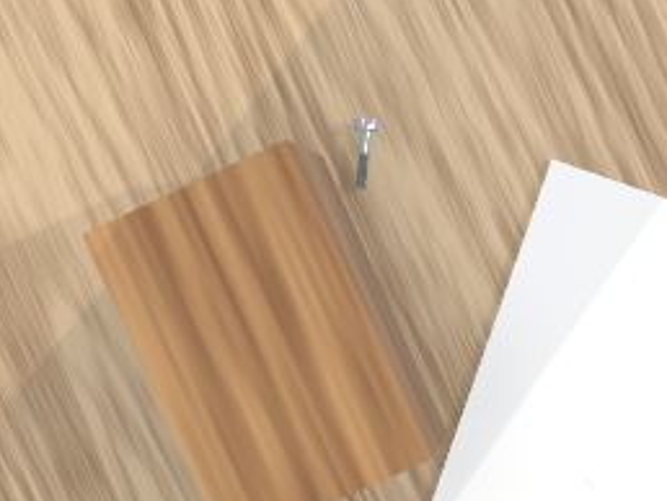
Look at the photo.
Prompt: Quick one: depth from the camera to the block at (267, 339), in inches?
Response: The depth is 11.2 inches.

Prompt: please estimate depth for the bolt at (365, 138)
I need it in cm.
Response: It's 31.9 centimetres away.

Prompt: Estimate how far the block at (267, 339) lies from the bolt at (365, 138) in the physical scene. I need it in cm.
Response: roughly 6.5 centimetres

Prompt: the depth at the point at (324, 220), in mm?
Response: Looks like 283 millimetres.

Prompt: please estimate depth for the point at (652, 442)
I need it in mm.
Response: Estimated at 306 millimetres.

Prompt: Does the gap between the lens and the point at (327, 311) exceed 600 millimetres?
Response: no

